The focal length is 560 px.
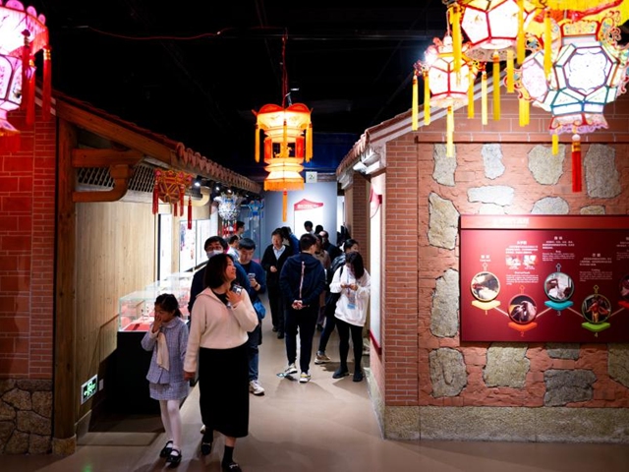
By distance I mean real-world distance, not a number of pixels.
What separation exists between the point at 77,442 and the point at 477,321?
4570 millimetres

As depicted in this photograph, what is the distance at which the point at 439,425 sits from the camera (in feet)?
20.5

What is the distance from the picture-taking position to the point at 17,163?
5842 mm

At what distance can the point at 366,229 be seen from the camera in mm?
12012

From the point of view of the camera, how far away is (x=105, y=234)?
23.1 feet

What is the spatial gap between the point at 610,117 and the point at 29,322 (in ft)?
21.8

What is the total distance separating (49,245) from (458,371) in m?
4.60

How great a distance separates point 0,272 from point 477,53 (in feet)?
16.7

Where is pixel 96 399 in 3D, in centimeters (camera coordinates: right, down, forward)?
(-261, 196, 674)

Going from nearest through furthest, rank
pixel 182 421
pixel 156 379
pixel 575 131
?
pixel 575 131 → pixel 156 379 → pixel 182 421

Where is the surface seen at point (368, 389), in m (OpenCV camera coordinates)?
(0.77, 2.20, 7.99)

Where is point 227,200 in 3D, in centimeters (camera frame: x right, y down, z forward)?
(-203, -84, 1313)

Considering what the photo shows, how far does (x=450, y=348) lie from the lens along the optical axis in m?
6.25

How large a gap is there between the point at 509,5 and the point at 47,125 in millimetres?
4602

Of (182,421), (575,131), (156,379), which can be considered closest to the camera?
(575,131)

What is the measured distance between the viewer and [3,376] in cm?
584

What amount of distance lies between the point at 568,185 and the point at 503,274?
1.24 metres

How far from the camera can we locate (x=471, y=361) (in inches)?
246

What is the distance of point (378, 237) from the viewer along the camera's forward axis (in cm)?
716

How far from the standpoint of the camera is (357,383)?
8236 mm

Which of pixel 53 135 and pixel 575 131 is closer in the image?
pixel 575 131

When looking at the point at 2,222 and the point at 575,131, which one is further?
the point at 2,222

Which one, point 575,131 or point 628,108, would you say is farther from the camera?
point 628,108
